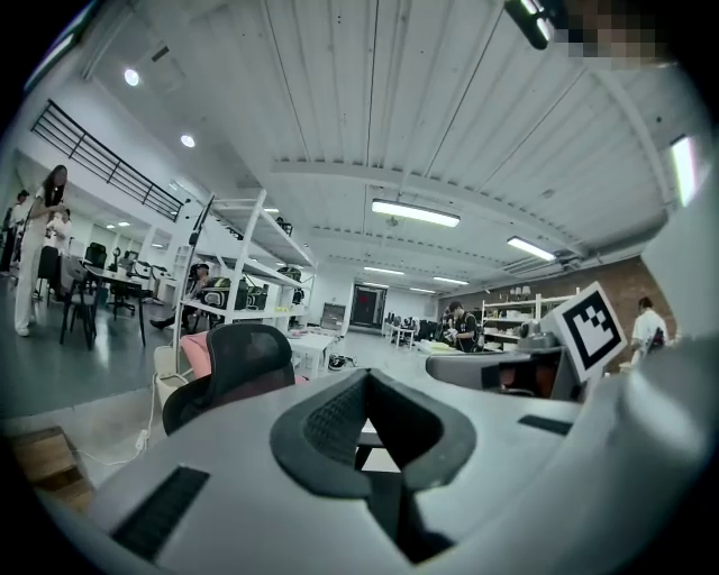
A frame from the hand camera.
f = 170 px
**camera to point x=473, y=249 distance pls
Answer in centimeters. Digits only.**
345.4

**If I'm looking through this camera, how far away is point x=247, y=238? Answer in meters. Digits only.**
1.096

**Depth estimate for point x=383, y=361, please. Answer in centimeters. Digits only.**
390.1

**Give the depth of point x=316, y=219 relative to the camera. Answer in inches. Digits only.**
131.8

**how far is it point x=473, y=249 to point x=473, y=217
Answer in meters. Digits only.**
1.358

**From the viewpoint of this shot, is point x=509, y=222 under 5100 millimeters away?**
yes

